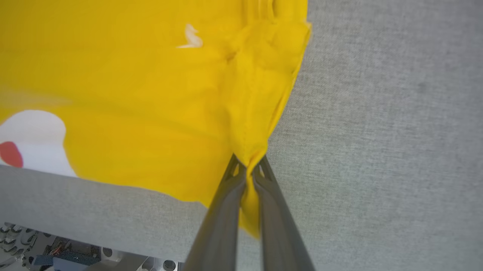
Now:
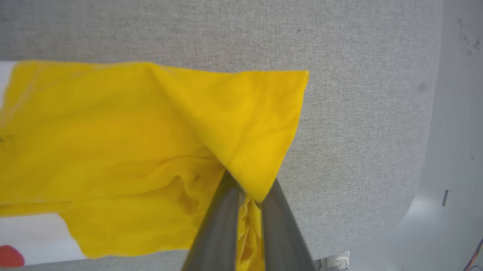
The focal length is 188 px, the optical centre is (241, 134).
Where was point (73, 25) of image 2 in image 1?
out of view
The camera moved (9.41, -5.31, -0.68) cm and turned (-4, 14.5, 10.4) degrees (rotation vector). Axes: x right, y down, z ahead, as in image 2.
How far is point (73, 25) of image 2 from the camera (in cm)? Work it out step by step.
Match in image 1: out of view, so can't triangulate
Depth by eye ≈ 9.9 cm
